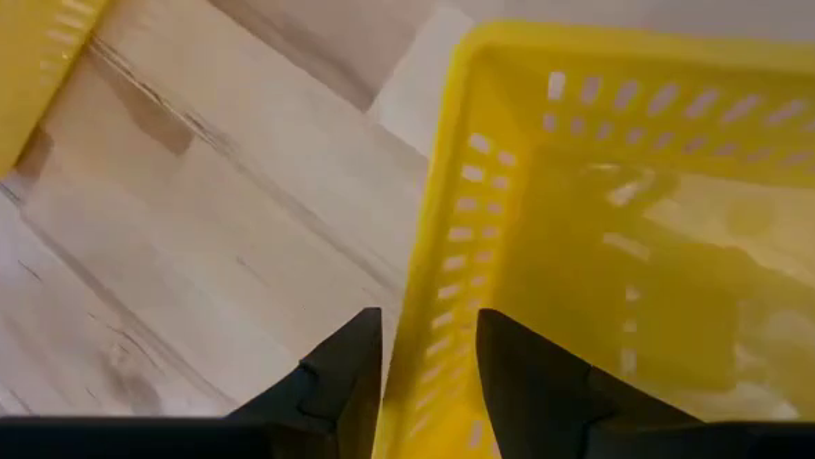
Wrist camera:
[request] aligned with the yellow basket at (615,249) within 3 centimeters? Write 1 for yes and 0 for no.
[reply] 0
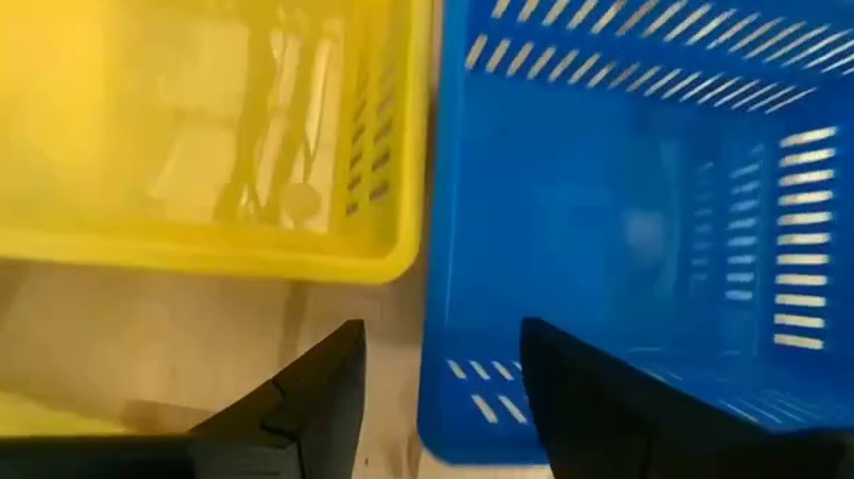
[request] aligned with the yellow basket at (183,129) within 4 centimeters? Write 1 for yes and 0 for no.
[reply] 0
